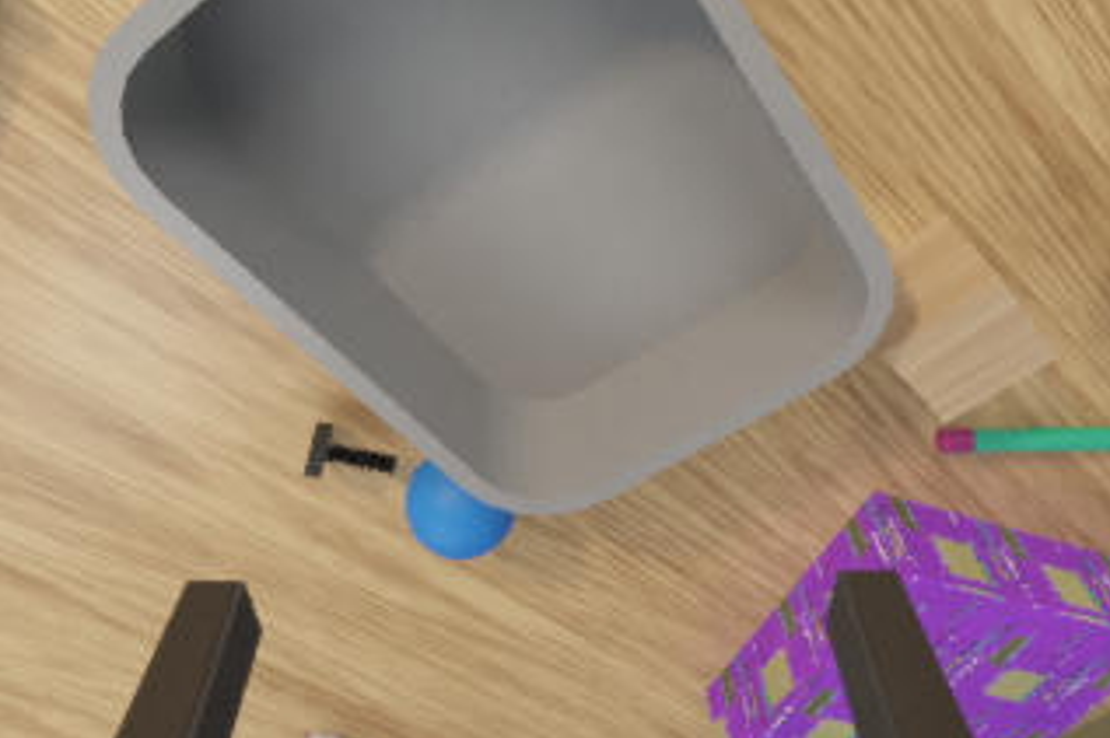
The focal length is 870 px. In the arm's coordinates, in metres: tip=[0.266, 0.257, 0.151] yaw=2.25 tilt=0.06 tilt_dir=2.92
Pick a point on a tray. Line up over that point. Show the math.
Tray: pixel (498, 138)
Going straight down, the gripper lands at: (520, 154)
Offset right in the picture ≈ -0.006 m
Offset up in the picture ≈ 0.005 m
Picture right, in the arm's axes = (cos(yaw), sin(yaw)) = (cos(2.25), sin(2.25)) = (-0.628, 0.778)
Picture up, in the arm's axes = (-sin(yaw), cos(yaw)) = (-0.778, -0.628)
Move = offset right × picture right + offset up × picture up = -0.006 × (-0.628, 0.778) + 0.005 × (-0.778, -0.628) = (0.000, -0.008) m
Target = tip + move = (0.266, 0.257) + (0.000, -0.008) = (0.266, 0.249) m
Length of the move = √(0.000² + (-0.008)²) = 0.008 m
Lined up before the move (within 0.02 m)? 0.008 < 0.02, so yes
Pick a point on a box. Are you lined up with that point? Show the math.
Box: pixel (985, 620)
Going straight down, the gripper lands at: (520, 154)
Offset right in the picture ≈ 0.169 m
Offset up in the picture ≈ -0.179 m
Picture right, in the arm's axes = (cos(yaw), sin(yaw)) = (cos(2.25), sin(2.25)) = (-0.628, 0.778)
Picture up, in the arm's axes = (-sin(yaw), cos(yaw)) = (-0.778, -0.628)
Move = offset right × picture right + offset up × picture up = 0.169 × (-0.628, 0.778) + (-0.179) × (-0.778, -0.628) = (0.033, 0.244) m
Target = tip + move = (0.266, 0.257) + (0.033, 0.244) = (0.299, 0.501) m
Length of the move = √(0.033² + 0.244²) = 0.246 m
Lined up (within 0.02 m)? 0.246 ≥ 0.02, so no
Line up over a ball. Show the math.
Ball: pixel (453, 515)
Going straight down, the gripper lands at: (520, 154)
Offset right in the picture ≈ -0.026 m
Offset up in the picture ≈ -0.114 m
Picture right, in the arm's axes = (cos(yaw), sin(yaw)) = (cos(2.25), sin(2.25)) = (-0.628, 0.778)
Picture up, in the arm's axes = (-sin(yaw), cos(yaw)) = (-0.778, -0.628)
Move = offset right × picture right + offset up × picture up = -0.026 × (-0.628, 0.778) + (-0.114) × (-0.778, -0.628) = (0.105, 0.051) m
Target = tip + move = (0.266, 0.257) + (0.105, 0.051) = (0.371, 0.308) m
Length of the move = √(0.105² + 0.051²) = 0.117 m
Lined up before the move (within 0.02 m)? 0.117 ≥ 0.02, so no
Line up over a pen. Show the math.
Pen: pixel (1080, 438)
Going straight down, the gripper lands at: (520, 154)
Offset right in the picture ≈ 0.204 m
Offset up in the picture ≈ -0.120 m
Picture right, in the arm's axes = (cos(yaw), sin(yaw)) = (cos(2.25), sin(2.25)) = (-0.628, 0.778)
Picture up, in the arm's axes = (-sin(yaw), cos(yaw)) = (-0.778, -0.628)
Move = offset right × picture right + offset up × picture up = 0.204 × (-0.628, 0.778) + (-0.120) × (-0.778, -0.628) = (-0.035, 0.234) m
Target = tip + move = (0.266, 0.257) + (-0.035, 0.234) = (0.231, 0.491) m
Length of the move = √((-0.035)² + 0.234²) = 0.237 m
Lined up before the move (within 0.02 m)? 0.237 ≥ 0.02, so no
